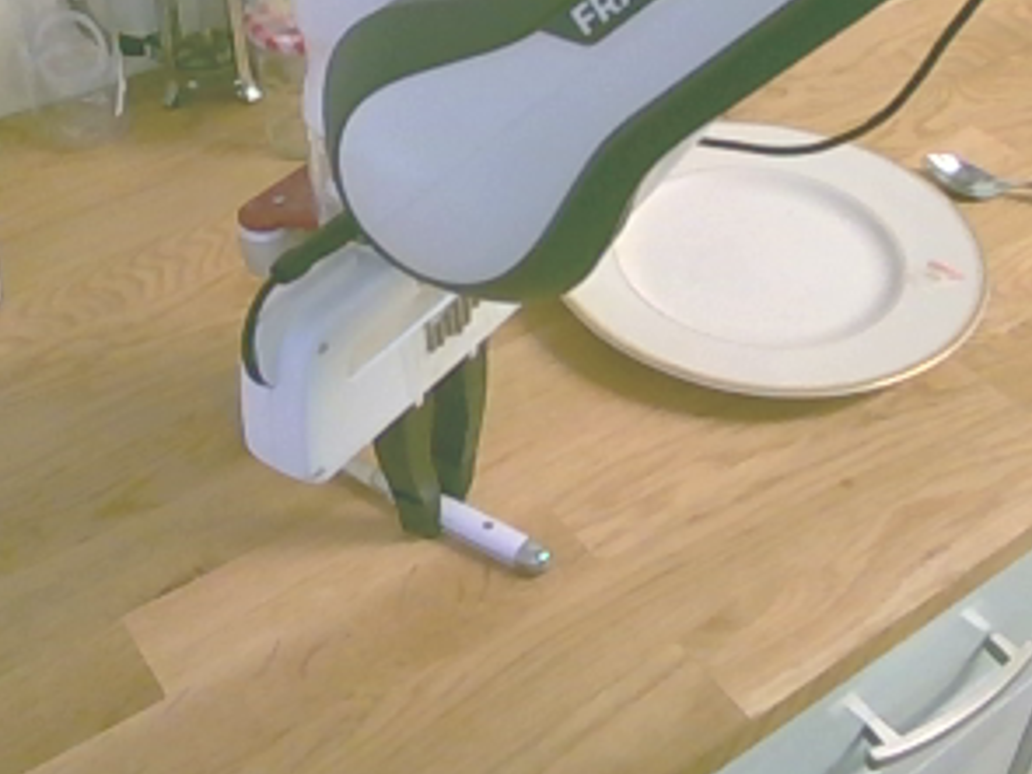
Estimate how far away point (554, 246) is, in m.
0.380
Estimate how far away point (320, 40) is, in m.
0.495
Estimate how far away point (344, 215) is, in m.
0.529
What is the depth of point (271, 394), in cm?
51.9
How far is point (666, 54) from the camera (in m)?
0.344
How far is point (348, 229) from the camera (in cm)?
52.6
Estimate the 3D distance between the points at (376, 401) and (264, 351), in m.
0.064
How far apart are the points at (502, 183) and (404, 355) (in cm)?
20.0
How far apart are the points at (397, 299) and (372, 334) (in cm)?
1.7
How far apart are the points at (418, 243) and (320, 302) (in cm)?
12.8
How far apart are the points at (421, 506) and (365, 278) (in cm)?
14.9
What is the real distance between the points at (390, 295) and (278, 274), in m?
0.054
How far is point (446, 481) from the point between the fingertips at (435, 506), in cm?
1.3
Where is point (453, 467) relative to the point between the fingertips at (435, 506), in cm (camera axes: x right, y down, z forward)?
0.8, -1.9, -0.4
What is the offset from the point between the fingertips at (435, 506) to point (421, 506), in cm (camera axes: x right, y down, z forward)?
-0.6, -0.6, -3.1
